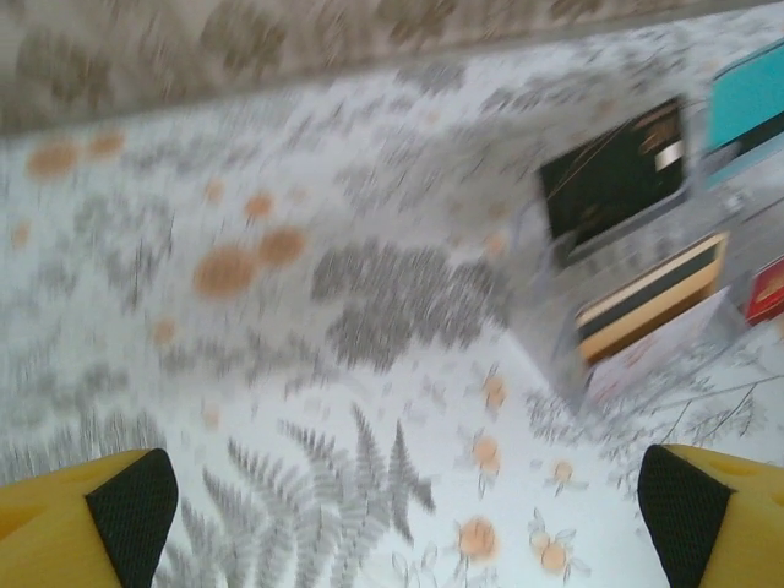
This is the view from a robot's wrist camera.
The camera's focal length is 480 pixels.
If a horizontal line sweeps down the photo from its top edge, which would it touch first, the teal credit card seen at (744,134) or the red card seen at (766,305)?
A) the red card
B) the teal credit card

B)

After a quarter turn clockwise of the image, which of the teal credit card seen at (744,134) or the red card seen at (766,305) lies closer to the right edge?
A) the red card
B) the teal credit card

B)

